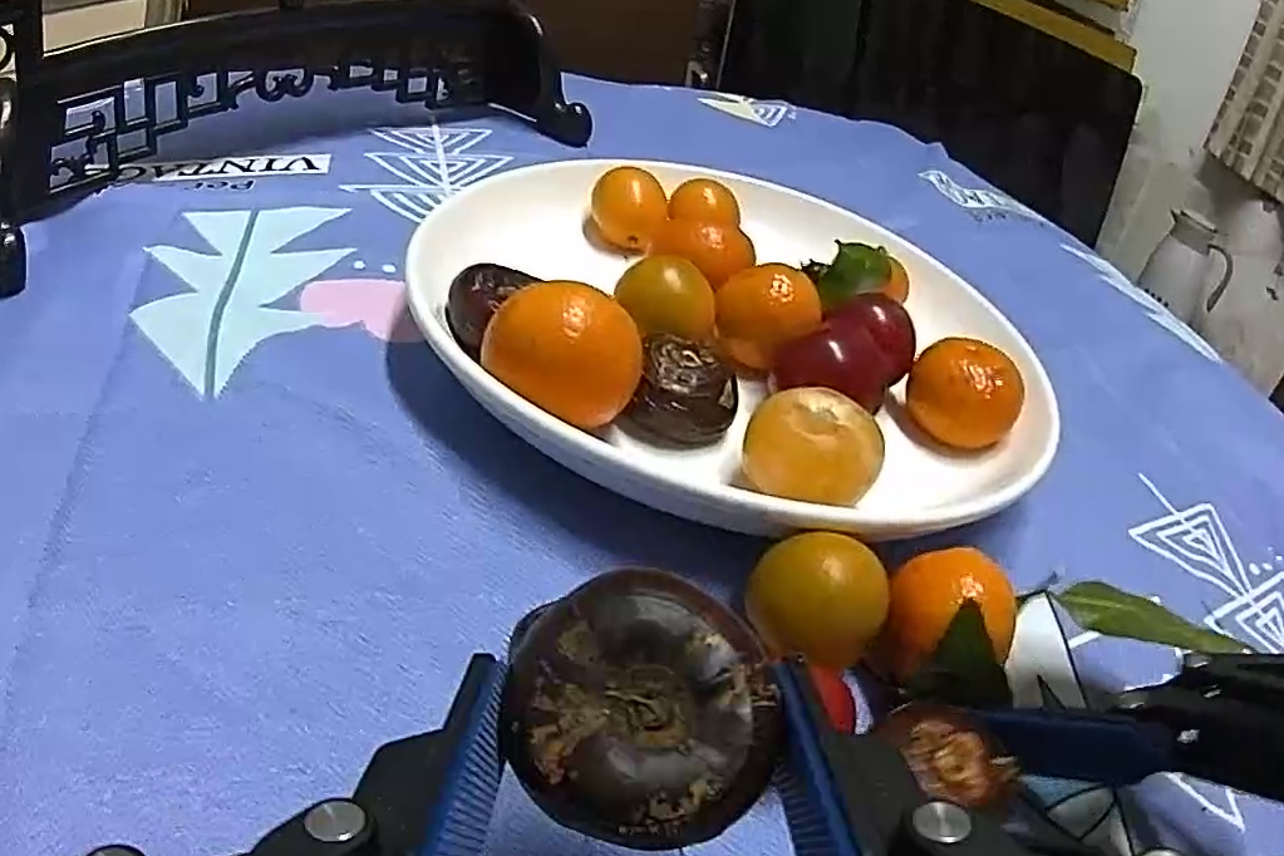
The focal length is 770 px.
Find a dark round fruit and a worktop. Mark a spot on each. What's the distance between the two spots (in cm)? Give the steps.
Dark round fruit: at (642, 708), depth ≈ 10.5 cm
Worktop: at (83, 539), depth ≈ 17.9 cm
Difference in the image plane ≈ 15.9 cm
Depth difference = 17.9 − 10.5 = 7.4 cm
Straight-line distance = √(difference in the image plane² + depth difference²) = √(15.9² + 7.4²) = 17.5 cm
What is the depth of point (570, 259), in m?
0.33
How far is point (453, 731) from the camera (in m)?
0.10
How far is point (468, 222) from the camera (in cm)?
29.9
